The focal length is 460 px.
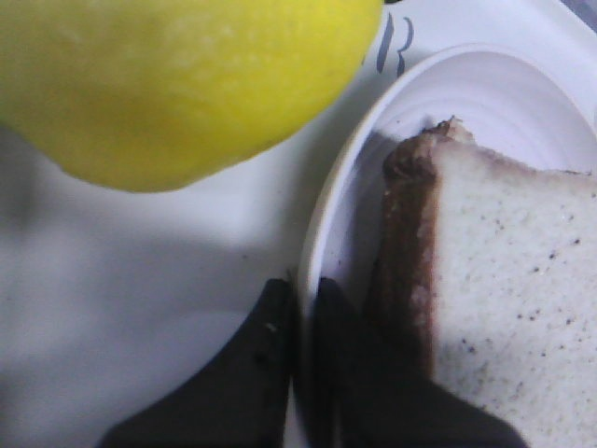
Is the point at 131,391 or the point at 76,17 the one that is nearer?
the point at 76,17

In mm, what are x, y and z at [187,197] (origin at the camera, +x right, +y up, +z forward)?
(-33, 2, 136)

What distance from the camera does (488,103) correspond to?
0.597 ft

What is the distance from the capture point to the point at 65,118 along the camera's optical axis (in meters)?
0.082

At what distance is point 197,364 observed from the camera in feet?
0.434

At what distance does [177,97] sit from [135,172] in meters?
0.019

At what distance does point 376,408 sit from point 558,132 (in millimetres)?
175

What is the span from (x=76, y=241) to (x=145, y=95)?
54mm

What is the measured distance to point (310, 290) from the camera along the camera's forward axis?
0.366 ft

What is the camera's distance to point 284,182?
15.9cm

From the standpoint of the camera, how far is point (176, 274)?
132 mm

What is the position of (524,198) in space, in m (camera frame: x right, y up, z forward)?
(0.063, 0.001, 0.129)

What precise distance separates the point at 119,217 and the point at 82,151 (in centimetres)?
3.9

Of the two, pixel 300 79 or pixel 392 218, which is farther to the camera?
pixel 392 218

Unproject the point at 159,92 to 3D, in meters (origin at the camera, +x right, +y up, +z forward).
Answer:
(-0.025, 0.019, 0.081)

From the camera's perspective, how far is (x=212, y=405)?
0.065 m

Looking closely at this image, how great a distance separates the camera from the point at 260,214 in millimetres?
152

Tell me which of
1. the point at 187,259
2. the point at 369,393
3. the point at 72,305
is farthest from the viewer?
the point at 187,259

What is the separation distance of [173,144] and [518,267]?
0.096 meters

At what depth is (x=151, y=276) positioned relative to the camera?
0.416 feet

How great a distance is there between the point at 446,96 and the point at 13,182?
0.461 ft

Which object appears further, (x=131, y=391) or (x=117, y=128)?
(x=131, y=391)

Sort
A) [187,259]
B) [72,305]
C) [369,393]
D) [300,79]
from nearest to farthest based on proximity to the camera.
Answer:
1. [369,393]
2. [300,79]
3. [72,305]
4. [187,259]
